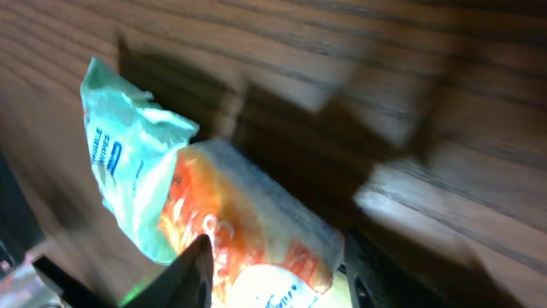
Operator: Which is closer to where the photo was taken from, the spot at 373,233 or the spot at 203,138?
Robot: spot at 373,233
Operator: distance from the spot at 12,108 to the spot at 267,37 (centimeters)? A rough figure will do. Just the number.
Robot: 28
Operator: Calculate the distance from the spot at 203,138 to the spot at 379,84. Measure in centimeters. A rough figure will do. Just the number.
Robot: 9
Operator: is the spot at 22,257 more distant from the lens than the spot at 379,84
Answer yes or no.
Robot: yes
